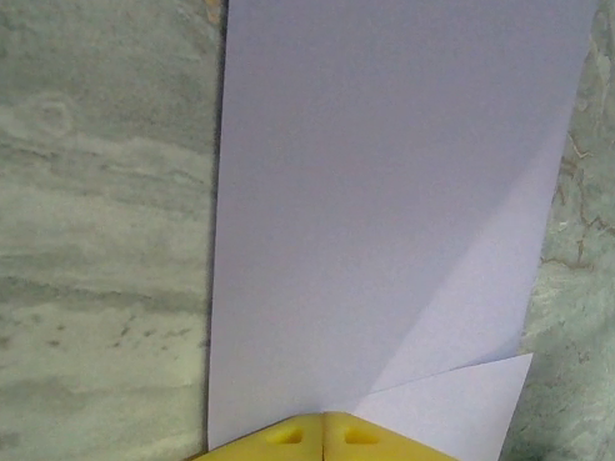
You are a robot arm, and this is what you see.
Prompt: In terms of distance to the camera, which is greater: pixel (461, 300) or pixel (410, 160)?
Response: pixel (461, 300)

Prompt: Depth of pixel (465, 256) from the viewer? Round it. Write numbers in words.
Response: twelve centimetres

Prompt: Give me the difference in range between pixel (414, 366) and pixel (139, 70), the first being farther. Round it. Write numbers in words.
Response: five centimetres

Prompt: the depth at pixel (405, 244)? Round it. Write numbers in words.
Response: ten centimetres

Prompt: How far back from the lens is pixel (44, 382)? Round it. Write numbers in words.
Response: six centimetres

